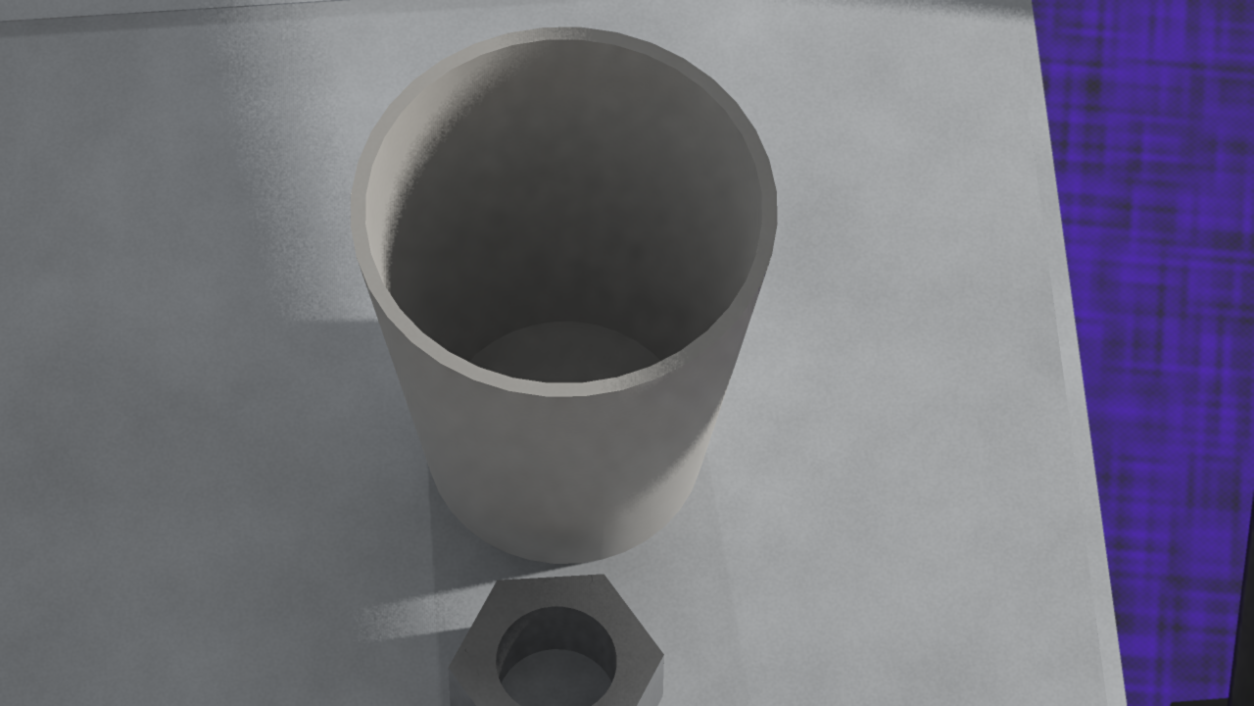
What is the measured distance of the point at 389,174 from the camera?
43.23 inches

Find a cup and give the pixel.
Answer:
[563, 275]

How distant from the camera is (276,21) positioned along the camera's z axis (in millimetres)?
1219

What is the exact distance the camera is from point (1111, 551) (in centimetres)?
172.5

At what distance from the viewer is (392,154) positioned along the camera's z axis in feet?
3.597

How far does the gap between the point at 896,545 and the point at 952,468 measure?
0.073 ft

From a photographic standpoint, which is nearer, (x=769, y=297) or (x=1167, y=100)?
(x=769, y=297)

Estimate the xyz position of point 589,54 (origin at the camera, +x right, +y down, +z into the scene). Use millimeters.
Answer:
(-8, -60, 1104)

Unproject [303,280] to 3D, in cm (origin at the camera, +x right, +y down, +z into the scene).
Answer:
(-7.0, -1.6, 118.7)

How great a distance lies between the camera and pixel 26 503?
116.0cm

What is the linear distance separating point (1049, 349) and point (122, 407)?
7.87 inches

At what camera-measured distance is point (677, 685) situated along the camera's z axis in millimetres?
1141

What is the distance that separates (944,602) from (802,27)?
0.145 m

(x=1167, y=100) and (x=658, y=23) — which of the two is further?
(x=1167, y=100)

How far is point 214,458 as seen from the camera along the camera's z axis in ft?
3.825

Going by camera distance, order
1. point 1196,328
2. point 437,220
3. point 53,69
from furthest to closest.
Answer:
point 1196,328 > point 53,69 > point 437,220

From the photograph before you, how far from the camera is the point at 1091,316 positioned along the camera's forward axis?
5.792ft

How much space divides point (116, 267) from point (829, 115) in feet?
0.527
